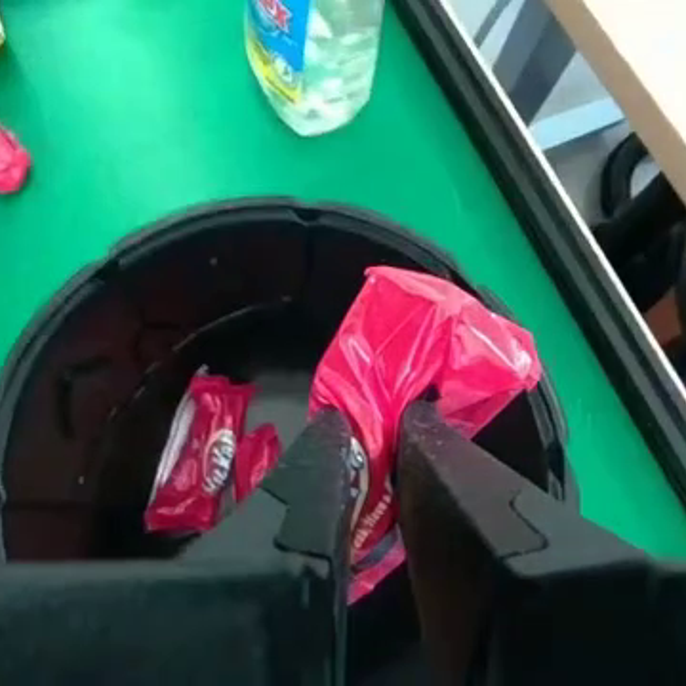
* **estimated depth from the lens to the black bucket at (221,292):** 25.1 cm
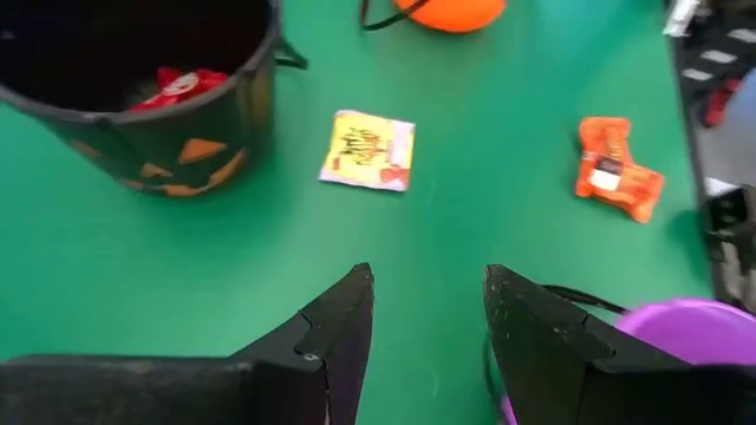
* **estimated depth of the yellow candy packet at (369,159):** 37.0 cm
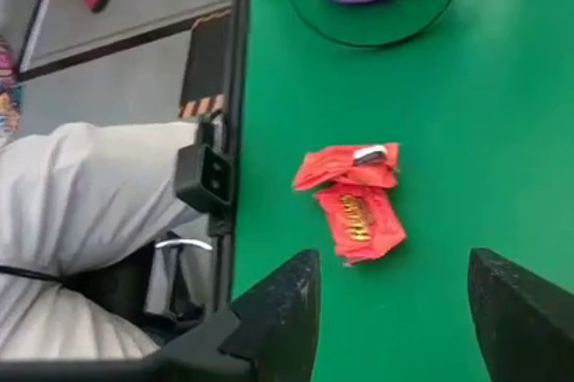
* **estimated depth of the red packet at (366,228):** 33.5 cm
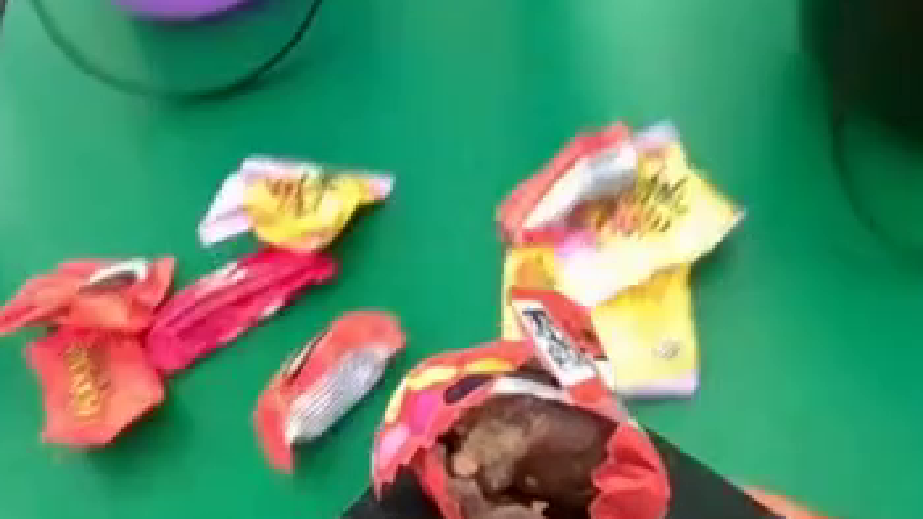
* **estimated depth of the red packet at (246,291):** 38.2 cm
